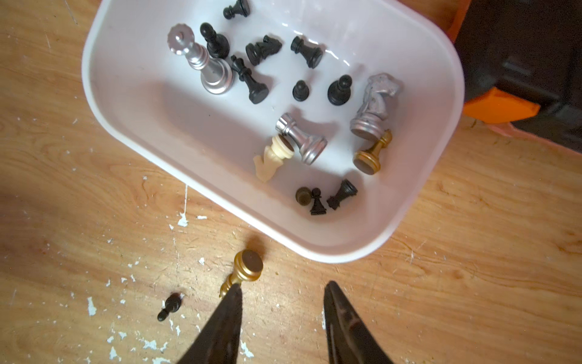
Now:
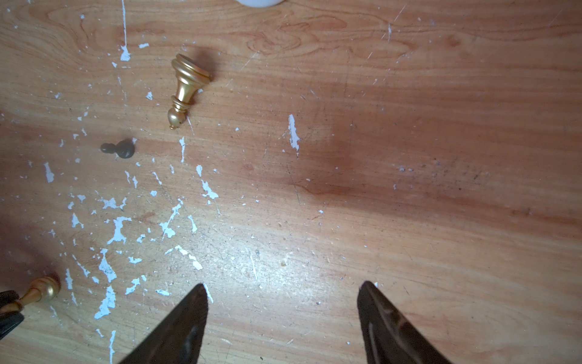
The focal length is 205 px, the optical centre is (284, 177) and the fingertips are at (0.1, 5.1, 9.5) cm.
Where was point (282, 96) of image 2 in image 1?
[320, 287]
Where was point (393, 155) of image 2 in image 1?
[402, 350]
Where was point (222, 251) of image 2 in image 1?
out of view
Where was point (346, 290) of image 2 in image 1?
out of view
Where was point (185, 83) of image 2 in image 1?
[243, 279]
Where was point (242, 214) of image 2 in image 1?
out of view
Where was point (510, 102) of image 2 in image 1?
[491, 328]
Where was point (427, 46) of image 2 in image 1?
[438, 274]
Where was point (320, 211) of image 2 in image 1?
out of view
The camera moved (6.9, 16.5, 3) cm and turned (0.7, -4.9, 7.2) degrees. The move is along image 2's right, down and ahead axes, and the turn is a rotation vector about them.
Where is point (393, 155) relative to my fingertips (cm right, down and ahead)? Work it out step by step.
Match in image 1: (402, 350)
Lens distortion: small, but non-square pixels can throw off triangulation
Estimated depth ~ 16.4 cm
Right of the camera ~ 8.7 cm
Down from the camera ~ -1.6 cm
Offset = (right, down, depth) - fingertips = (8.7, -1.6, 16.4) - (0.1, 5.1, 9.5) = (8.6, -6.7, 6.9) cm
Would closing now pinch that exact spot? no
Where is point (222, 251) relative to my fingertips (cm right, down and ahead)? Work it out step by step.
Match in image 1: out of view, so can't triangulate
Estimated depth ~ 18.8 cm
Right of the camera ~ -5.7 cm
Down from the camera ~ 6.3 cm
Offset = (right, down, depth) - fingertips = (-5.7, 6.3, 18.8) - (0.1, 5.1, 9.5) = (-5.8, 1.2, 9.3) cm
Would closing now pinch that exact spot? no
